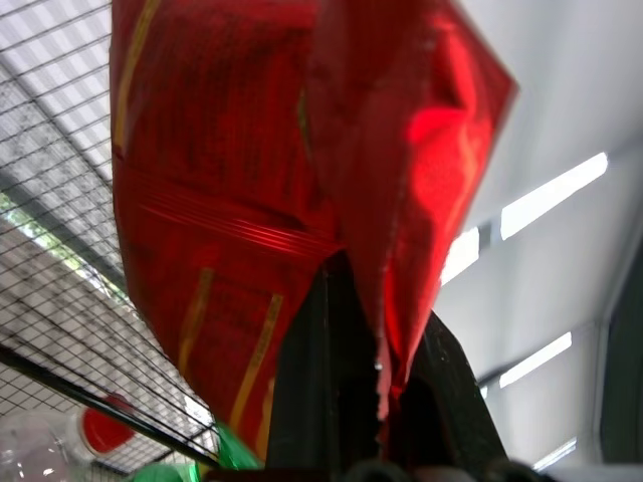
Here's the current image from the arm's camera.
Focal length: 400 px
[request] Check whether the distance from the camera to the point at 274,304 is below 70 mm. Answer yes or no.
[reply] No
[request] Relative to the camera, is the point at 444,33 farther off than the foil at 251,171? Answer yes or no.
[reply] No
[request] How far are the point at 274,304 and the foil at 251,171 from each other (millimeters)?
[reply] The Euclidean distance from the point at 274,304 to the foil at 251,171 measures 38 mm.
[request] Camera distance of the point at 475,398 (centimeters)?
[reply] From where the picture was taken, the point at 475,398 is about 6.4 cm away.
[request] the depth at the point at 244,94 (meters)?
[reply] The range from the camera to the point at 244,94 is 0.107 m.
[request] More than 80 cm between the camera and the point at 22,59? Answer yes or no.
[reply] No
